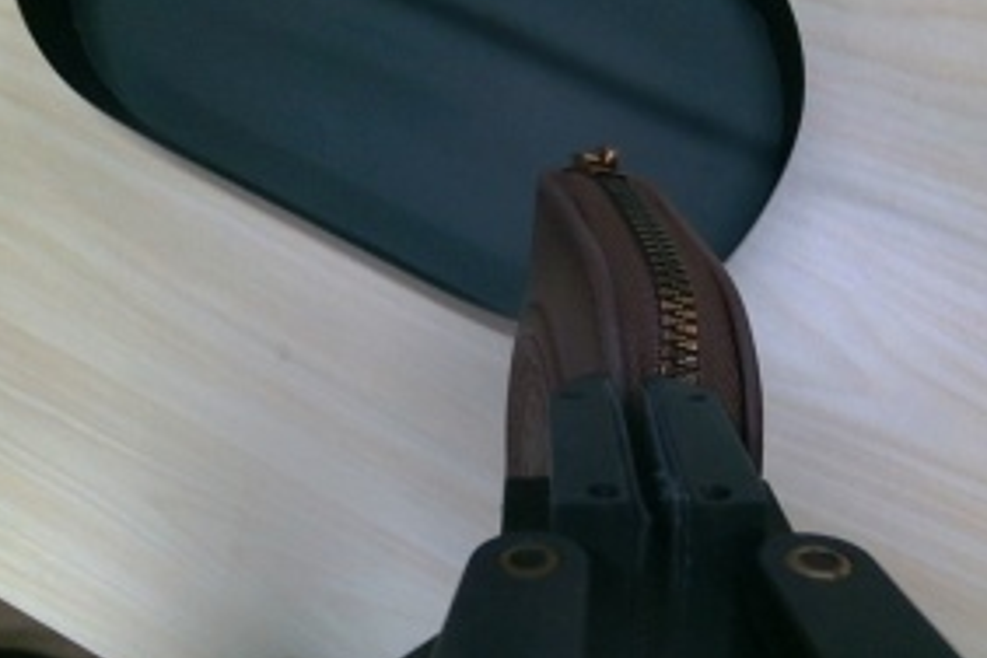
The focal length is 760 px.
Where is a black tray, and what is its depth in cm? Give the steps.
Position in the image: (383, 96)
Endpoints: (159, 143), (792, 143)
Span in the image = 792 − 159 = 633 px
Actual span ≈ 24.0 cm
Distance from the camera = focal length × actual span ÷ span in the image = 760 × 24.0 ÷ 633 = 28.8 cm
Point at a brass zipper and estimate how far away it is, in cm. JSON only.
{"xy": [656, 250], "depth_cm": 16.2}
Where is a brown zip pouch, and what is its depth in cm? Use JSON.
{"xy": [635, 313], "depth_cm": 14.4}
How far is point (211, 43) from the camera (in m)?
0.294
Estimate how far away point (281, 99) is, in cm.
29.2
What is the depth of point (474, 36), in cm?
28.0
